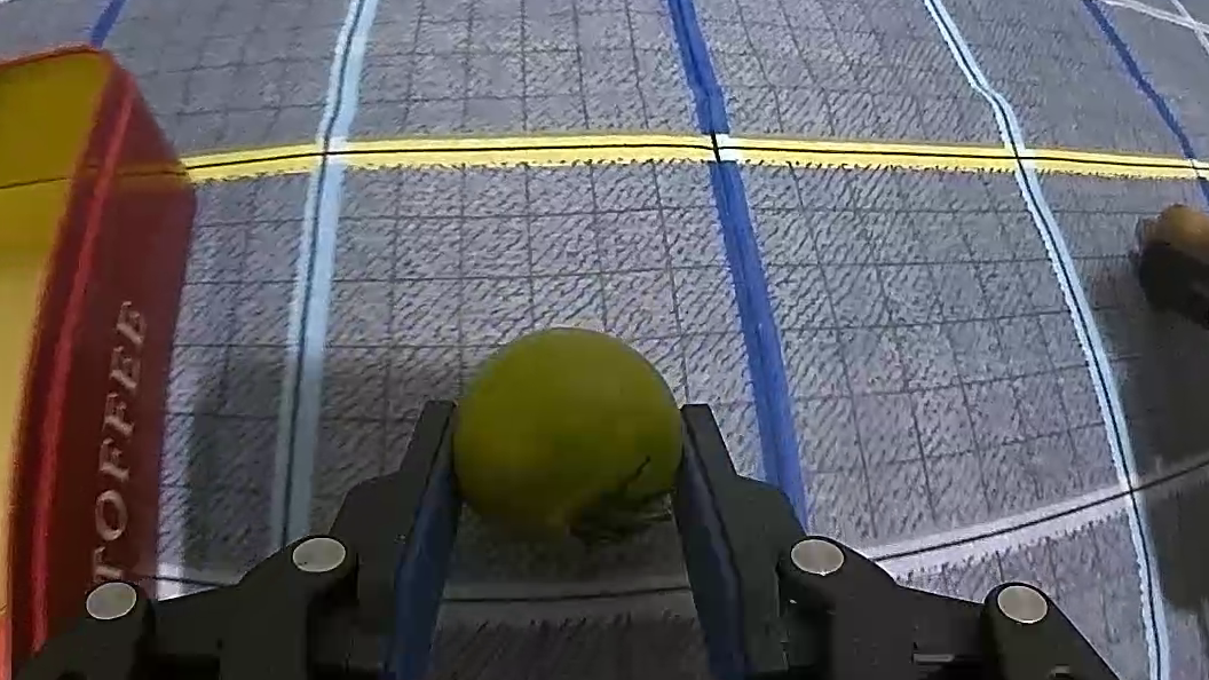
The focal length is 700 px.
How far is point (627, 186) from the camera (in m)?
0.176
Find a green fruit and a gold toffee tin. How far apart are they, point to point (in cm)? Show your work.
Green fruit: pixel (568, 432), depth ≈ 9.5 cm
Gold toffee tin: pixel (93, 289), depth ≈ 11.4 cm
Offset in the image plane ≈ 9.3 cm
Depth offset = 11.4 - 9.5 = 1.9 cm
Straight-line distance = √(offset in the image plane² + depth offset²) = √(9.3² + 1.9²) = 9.5 cm
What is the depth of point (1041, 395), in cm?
14.7
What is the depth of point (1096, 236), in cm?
17.5
